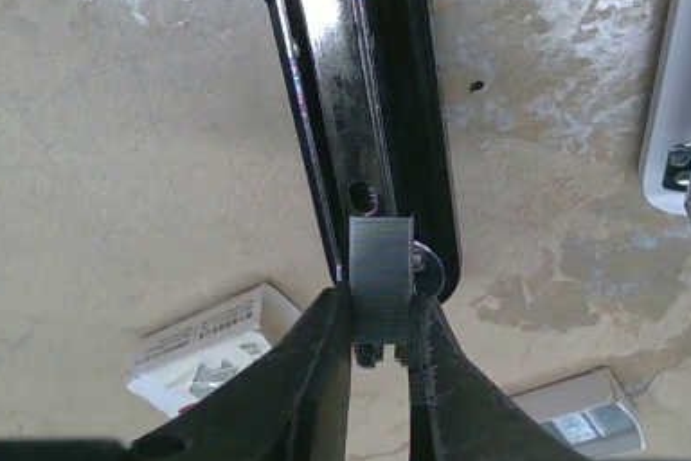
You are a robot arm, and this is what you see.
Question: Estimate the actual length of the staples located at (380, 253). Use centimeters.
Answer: About 3 centimeters.

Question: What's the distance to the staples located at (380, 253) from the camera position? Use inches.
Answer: Its depth is about 5 inches.

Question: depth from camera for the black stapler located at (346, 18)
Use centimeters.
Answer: The camera is 12 centimeters from the black stapler located at (346, 18).

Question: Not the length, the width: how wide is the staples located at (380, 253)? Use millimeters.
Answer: Just about 13 millimeters.

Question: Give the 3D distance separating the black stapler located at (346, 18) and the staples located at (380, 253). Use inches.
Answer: Roughly 2 inches.

